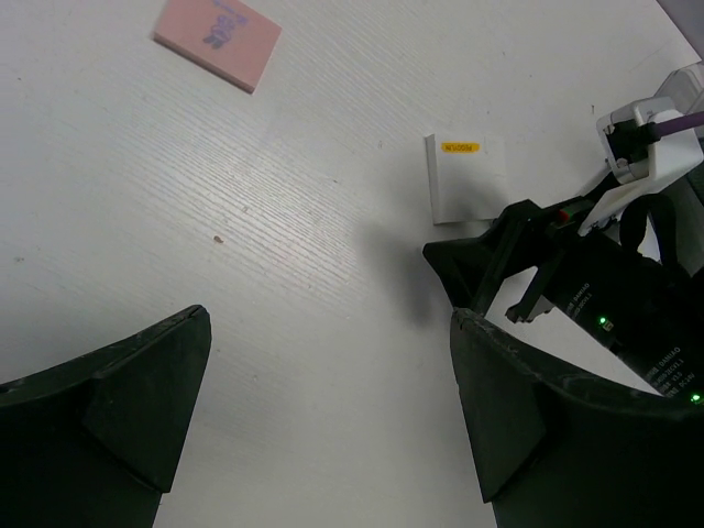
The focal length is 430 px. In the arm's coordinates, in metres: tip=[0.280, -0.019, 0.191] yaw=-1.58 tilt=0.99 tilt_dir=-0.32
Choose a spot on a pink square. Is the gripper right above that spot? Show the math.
Pink square: at (223, 35)
Where the gripper would land: (233, 298)
Error right in the picture ~ -0.011 m
Error up in the picture ~ 0.186 m
Picture right, in the arm's axes = (cos(yaw), sin(yaw)) = (cos(-1.58), sin(-1.58)) = (-0.009, -1.000)
Picture up, in the arm's axes = (-sin(yaw), cos(yaw)) = (1.000, -0.009)
Move = error right * picture right + error up * picture up = -0.011 * (-0.009, -1.000) + 0.186 * (1.000, -0.009) = (0.186, 0.009) m
New position = tip + move = (0.280, -0.019) + (0.186, 0.009) = (0.466, -0.010) m
Length of the move = sqrt(0.186**2 + 0.009**2) = 0.186 m
Lined up (within 0.02 m)? 0.186 >= 0.02, so no
